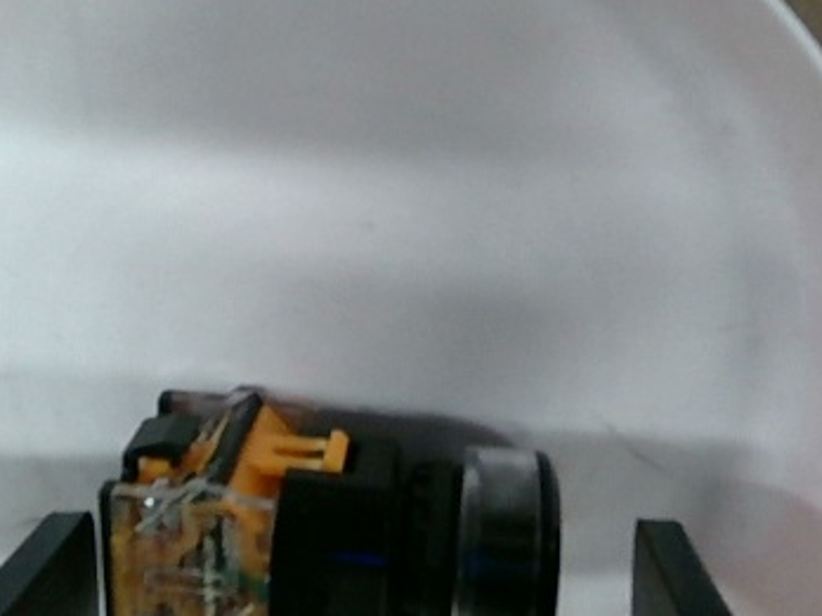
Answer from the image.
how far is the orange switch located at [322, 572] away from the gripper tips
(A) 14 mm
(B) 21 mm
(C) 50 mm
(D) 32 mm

D

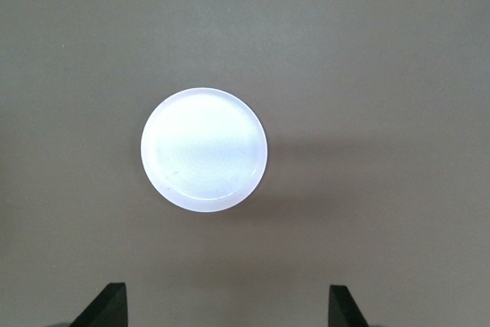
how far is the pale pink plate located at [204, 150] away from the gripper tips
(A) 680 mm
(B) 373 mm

B

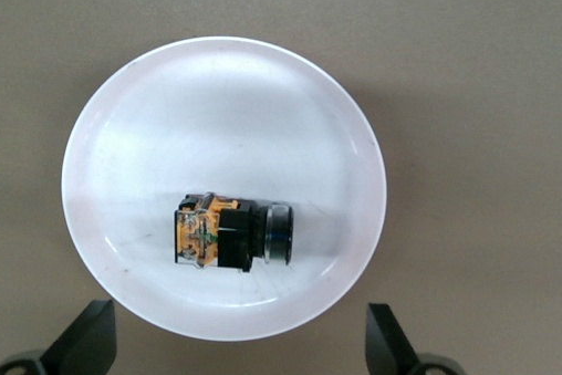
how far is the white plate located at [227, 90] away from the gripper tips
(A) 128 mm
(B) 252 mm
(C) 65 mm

A

